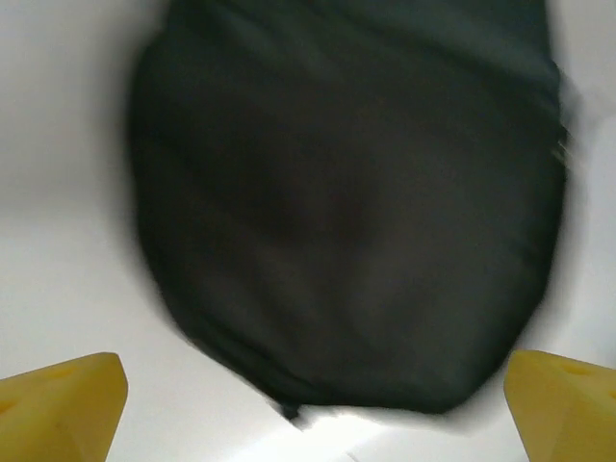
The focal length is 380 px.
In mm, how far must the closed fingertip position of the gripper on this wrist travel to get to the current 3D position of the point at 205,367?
216

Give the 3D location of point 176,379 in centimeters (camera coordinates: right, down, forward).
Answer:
(-9.7, 10.9, 27.6)

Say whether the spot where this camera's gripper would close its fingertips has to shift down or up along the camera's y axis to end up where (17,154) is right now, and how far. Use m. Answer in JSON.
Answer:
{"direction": "up", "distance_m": 0.090}

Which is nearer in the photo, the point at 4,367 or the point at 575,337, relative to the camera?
the point at 4,367

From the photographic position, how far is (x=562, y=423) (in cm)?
7.4

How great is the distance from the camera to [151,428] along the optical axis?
26.6 cm

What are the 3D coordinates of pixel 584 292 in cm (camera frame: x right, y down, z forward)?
(29.8, 6.7, 40.4)

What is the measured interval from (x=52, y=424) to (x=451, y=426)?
0.345m

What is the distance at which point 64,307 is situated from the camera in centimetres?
26.3

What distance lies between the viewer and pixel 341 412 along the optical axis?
0.306 m

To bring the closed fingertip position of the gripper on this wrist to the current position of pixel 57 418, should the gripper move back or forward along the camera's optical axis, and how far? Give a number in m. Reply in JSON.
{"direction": "back", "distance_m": 0.023}

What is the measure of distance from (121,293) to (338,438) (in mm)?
203

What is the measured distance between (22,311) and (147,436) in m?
0.122

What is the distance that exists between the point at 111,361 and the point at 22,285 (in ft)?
0.740

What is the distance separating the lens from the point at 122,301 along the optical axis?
27.4 centimetres

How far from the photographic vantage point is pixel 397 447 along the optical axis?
31.6 centimetres

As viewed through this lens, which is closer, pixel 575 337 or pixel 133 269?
pixel 133 269

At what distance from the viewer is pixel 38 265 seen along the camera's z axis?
10.34 inches

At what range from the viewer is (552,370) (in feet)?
0.257

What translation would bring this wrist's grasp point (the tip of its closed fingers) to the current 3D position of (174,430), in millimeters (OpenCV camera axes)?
(-98, 109, 176)

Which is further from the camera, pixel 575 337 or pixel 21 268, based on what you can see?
pixel 575 337

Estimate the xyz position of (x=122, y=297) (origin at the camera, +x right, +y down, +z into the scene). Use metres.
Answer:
(-0.136, 0.049, 0.275)

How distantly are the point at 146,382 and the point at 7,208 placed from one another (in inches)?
6.20

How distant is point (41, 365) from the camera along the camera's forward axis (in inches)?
9.97
